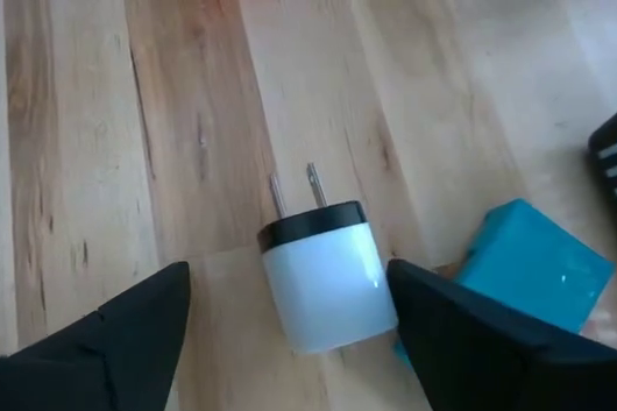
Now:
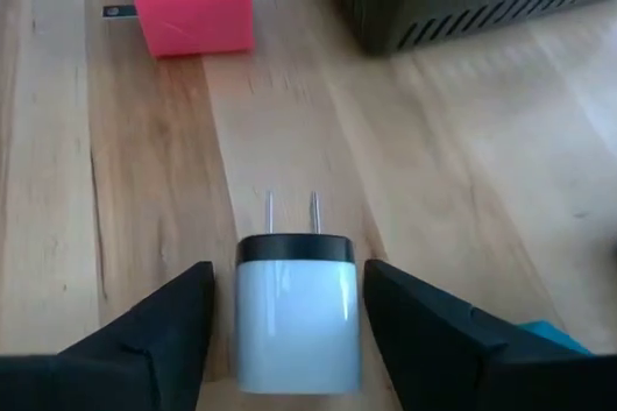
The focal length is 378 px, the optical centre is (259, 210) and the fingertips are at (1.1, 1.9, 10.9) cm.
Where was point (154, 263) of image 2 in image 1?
[195, 149]
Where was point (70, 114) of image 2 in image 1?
[107, 10]
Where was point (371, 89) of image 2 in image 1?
[388, 5]
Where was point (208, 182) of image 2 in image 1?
[241, 84]
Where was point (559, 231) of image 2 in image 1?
[541, 137]
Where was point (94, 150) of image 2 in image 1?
[134, 46]
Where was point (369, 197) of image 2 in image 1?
[383, 103]
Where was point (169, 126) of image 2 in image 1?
[202, 28]
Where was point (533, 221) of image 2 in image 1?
[520, 128]
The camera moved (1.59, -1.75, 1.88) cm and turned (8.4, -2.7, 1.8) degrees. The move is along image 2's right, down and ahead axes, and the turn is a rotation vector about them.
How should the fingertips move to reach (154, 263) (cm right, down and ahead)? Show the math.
In image 1: (195, 149)
Lens distortion: small
With the camera's turn undone = (195, 149) rotated by (-8.4, 2.7, -1.8) degrees = (213, 207)
Parallax in x = 213 − 154 = 59 px
Pixels from centre = 213 − 259 = -46 px
Depth = (focal length × move right − pixels from centre × move ahead) ÷ parallax = (378 × 1.59 − (-46) × 1.88) ÷ 59 = (601.02 − (-86.48)) ÷ 59 = 687.5 ÷ 59 = 11.7 cm
Right of the camera = (x − centre x) × depth ÷ focal length = (154 − 259) × 11.7 ÷ 378 = -3.2 cm
Down from the camera = (y − centre y) × depth ÷ focal length = (263 − 210) × 11.7 ÷ 378 = 1.6 cm
Offset = (right, down, depth) − fingertips = (-3.2, 1.6, 11.7) − (1.1, 1.9, 10.9) = (-4.3, -0.3, 0.8) cm
Between the fingers? maybe
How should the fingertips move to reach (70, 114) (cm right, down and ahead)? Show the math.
In image 1: (107, 10)
Lens distortion: small
With the camera's turn undone = (107, 10) rotated by (-8.4, 2.7, -1.8) degrees = (131, 83)
Parallax in x = 131 − 70 = 61 px
Pixels from centre = 131 − 259 = -128 px
Depth = (focal length × move right − pixels from centre × move ahead) ÷ parallax = (378 × 1.59 − (-128) × 1.88) ÷ 61 = (601.02 − (-240.64)) ÷ 61 = 841.66 ÷ 61 = 13.8 cm
Right of the camera = (x − centre x) × depth ÷ focal length = (70 − 259) × 13.8 ÷ 378 = -6.9 cm
Down from the camera = (y − centre y) × depth ÷ focal length = (114 − 210) × 13.8 ÷ 378 = -3.5 cm
Offset = (right, down, depth) − fingertips = (-6.9, -3.5, 13.8) − (1.1, 1.9, 10.9) = (-8.0, -5.4, 2.9) cm
Between the fingers? no
